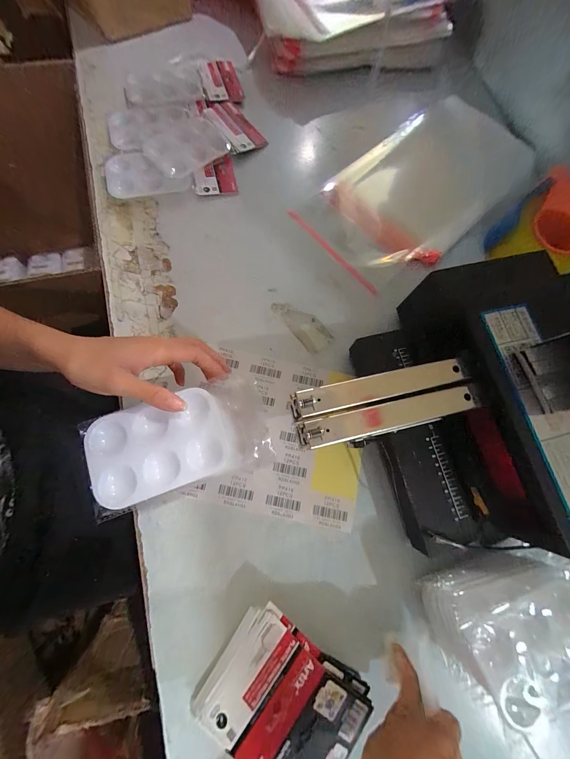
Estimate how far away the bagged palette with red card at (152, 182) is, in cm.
43.0
